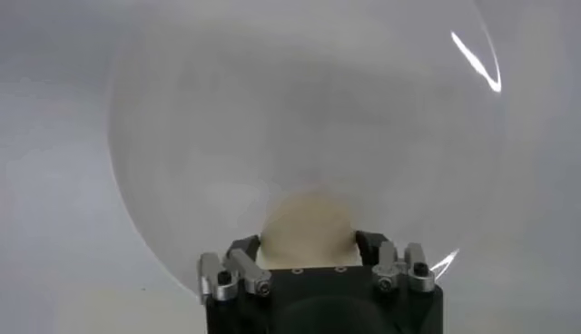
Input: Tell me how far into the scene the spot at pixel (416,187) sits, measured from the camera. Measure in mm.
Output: 265 mm
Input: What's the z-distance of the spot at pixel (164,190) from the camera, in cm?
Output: 23.2 cm
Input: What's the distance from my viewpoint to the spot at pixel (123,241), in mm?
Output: 236 mm
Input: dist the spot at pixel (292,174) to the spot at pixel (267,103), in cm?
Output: 6.2 cm
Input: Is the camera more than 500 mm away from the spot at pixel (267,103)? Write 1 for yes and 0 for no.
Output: 0
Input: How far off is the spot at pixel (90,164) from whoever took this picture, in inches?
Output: 9.0 in
